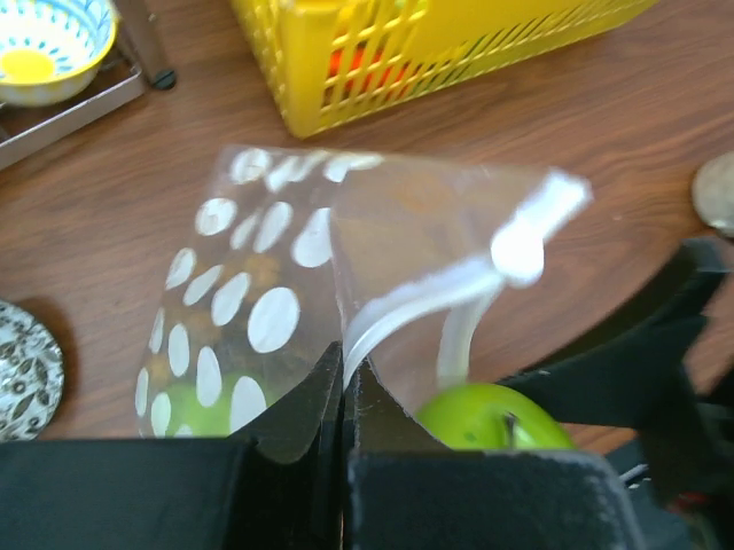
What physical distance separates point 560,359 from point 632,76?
43.1 centimetres

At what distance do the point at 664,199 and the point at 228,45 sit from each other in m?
0.459

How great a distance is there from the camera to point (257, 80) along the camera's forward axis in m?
0.388

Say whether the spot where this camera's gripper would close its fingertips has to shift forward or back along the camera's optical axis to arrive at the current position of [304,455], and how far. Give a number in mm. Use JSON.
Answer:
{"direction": "back", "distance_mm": 84}

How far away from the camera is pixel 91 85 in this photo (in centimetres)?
32.6

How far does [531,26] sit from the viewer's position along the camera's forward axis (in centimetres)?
34.2

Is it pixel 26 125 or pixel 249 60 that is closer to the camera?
pixel 26 125

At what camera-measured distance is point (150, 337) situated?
1.139 ft

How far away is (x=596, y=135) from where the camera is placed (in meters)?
0.460

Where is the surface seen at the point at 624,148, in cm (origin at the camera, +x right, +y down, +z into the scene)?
(26.3, -13.7, 46.5)

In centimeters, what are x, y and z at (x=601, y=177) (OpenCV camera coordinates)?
(23.3, -10.4, 45.6)

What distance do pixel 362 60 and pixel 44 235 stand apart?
27.5 cm

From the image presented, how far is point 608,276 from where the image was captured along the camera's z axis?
44.6 cm

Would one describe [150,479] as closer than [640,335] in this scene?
Yes

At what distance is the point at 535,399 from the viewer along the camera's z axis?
0.670ft

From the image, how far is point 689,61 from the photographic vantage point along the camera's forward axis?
497mm

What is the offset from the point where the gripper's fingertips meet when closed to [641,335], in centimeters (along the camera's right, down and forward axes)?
(11.1, -0.3, 2.3)

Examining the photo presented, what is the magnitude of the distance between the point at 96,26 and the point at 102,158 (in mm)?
95

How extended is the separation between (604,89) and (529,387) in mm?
404

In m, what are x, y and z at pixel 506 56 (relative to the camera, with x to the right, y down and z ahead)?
(0.118, -0.199, 0.397)

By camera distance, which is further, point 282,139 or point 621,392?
point 282,139

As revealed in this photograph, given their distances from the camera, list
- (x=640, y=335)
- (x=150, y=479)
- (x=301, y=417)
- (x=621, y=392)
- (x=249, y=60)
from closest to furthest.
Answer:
(x=150, y=479) < (x=301, y=417) < (x=640, y=335) < (x=621, y=392) < (x=249, y=60)

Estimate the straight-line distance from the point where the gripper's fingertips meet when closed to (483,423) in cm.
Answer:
5.8

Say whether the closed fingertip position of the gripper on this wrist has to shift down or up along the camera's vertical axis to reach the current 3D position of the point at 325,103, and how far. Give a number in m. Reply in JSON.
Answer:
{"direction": "up", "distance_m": 0.152}

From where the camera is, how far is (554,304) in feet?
1.408

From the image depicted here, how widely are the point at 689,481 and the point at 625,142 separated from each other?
1.314ft

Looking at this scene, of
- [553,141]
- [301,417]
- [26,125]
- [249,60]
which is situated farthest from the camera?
[553,141]
